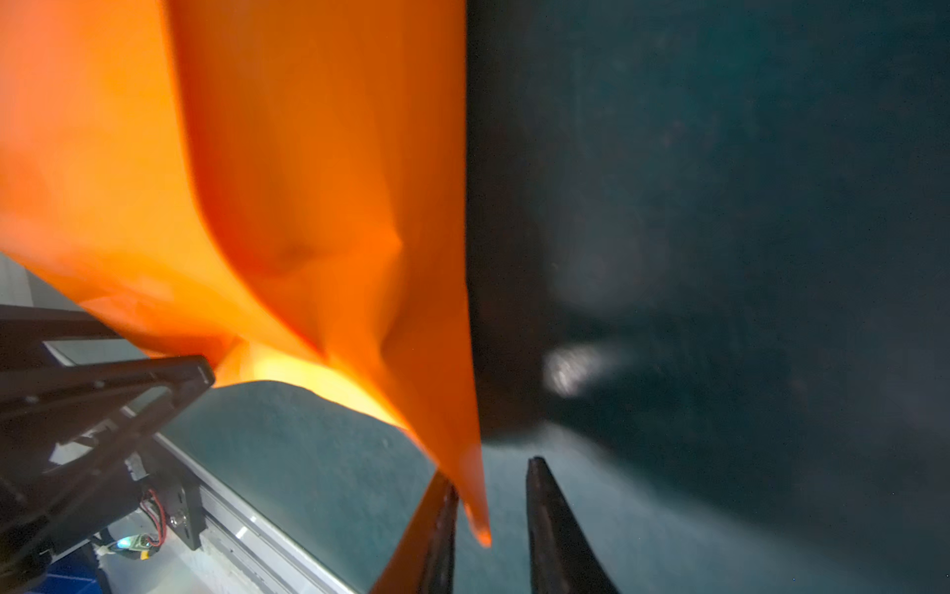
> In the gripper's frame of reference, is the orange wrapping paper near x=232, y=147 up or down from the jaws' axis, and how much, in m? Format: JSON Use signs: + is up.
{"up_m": 0.083}
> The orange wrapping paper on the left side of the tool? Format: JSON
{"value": true}
